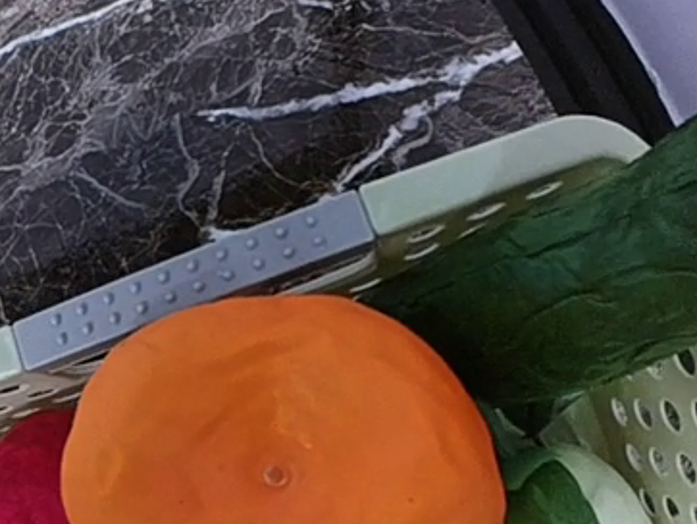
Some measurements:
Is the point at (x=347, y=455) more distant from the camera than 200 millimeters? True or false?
false
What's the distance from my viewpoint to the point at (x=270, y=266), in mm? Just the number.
129
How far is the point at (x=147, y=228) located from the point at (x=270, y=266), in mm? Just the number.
104
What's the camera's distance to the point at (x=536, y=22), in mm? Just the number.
250
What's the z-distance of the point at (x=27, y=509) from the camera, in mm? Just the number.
130
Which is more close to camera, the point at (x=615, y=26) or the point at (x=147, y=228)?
point at (x=147, y=228)
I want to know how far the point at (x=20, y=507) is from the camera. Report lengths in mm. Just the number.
130
